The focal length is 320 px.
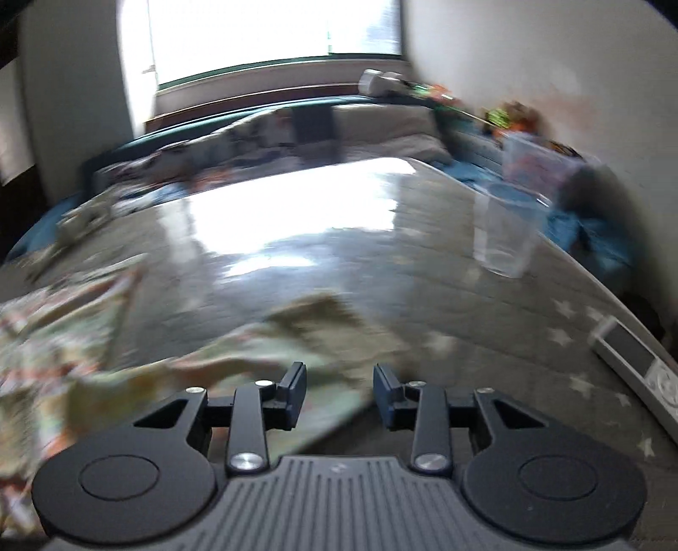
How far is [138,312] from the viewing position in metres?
0.255

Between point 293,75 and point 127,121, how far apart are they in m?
1.262

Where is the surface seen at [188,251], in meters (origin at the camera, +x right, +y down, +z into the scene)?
(-0.177, -0.049, 0.337)

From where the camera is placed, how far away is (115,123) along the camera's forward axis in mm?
1312

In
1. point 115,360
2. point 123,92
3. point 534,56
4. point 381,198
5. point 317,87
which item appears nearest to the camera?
point 115,360

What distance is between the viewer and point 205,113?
1630 mm

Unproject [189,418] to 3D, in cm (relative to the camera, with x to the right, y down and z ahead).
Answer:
(-3.7, 3.1, 6.7)

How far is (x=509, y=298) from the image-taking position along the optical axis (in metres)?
0.236

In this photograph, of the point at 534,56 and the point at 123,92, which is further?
the point at 123,92

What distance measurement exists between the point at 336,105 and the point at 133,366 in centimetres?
177.4

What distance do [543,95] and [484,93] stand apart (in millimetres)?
472

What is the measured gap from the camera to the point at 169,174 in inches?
55.14

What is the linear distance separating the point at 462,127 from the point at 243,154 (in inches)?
49.93

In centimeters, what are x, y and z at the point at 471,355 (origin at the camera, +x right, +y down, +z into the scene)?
(9.0, 4.2, 19.6)

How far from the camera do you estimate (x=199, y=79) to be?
1.761 metres

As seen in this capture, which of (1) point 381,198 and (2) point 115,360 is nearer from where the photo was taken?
(2) point 115,360

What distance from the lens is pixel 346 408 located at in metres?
0.171

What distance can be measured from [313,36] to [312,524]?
2.824 m

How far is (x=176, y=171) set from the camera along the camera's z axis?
1406mm

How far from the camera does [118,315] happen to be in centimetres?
25.5

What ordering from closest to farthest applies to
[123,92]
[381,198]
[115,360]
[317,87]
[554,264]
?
[115,360] → [554,264] → [381,198] → [123,92] → [317,87]

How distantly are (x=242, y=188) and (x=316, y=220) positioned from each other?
0.202m

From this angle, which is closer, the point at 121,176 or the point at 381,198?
the point at 381,198
